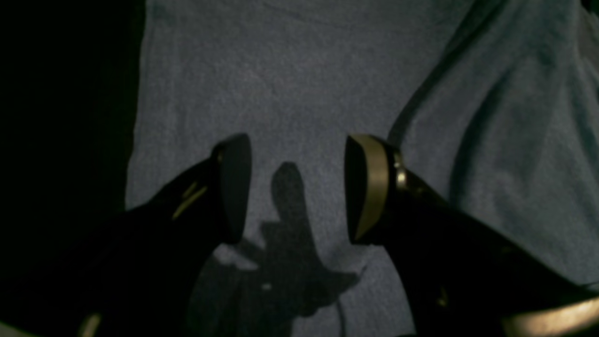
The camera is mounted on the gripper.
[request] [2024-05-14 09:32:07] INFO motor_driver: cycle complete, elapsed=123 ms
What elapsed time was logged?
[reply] The logged elapsed time was 123 ms.
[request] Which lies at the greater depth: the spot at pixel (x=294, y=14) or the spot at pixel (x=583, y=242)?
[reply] the spot at pixel (x=294, y=14)
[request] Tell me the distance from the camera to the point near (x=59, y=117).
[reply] around 18.6 cm
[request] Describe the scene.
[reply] Two black gripper fingers reach in from the bottom of the view over a grey, fabric-like surface. The cloth is bunched into soft folds on the right, and a dark shadow falls between the fingers. The left edge of the scene is almost completely black.
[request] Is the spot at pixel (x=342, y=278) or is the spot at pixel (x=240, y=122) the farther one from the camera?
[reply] the spot at pixel (x=240, y=122)
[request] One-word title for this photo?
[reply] Fabric
